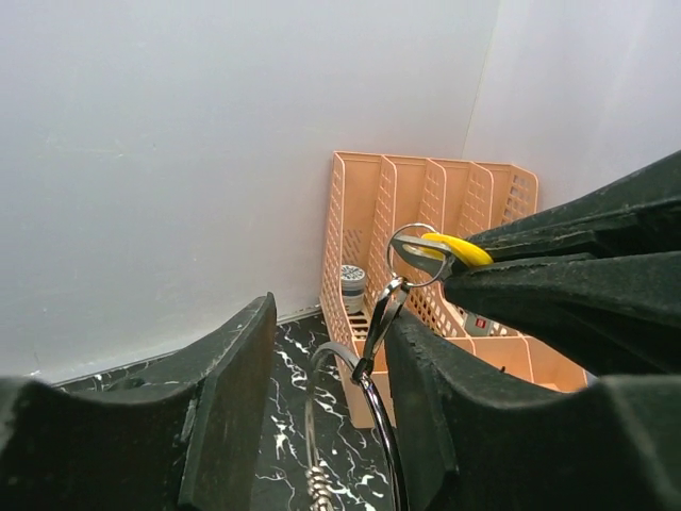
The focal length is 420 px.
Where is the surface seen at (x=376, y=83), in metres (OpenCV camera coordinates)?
(0.069, -0.280, 0.665)

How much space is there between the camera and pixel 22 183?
460 mm

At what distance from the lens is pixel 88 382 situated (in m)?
0.539

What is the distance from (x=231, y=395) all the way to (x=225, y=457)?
0.041 ft

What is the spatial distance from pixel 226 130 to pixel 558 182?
0.522m

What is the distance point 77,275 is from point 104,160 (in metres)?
0.151

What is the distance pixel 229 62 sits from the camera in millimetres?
539

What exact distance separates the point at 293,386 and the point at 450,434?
527mm

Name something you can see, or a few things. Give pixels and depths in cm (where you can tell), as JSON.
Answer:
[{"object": "keyring", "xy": [311, 404]}, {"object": "yellow key", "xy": [459, 248], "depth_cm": 10.8}]

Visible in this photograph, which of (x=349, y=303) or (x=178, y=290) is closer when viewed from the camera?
(x=178, y=290)

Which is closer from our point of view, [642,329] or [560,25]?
[642,329]

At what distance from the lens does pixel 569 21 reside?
619mm

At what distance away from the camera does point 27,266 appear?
1.611 feet

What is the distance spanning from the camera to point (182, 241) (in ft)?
1.939

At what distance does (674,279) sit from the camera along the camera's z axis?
0.219ft

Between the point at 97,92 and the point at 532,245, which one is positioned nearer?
the point at 532,245

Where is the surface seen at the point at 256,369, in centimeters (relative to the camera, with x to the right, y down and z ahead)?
(-2.2, 3.2, 11.9)

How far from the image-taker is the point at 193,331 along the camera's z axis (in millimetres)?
646
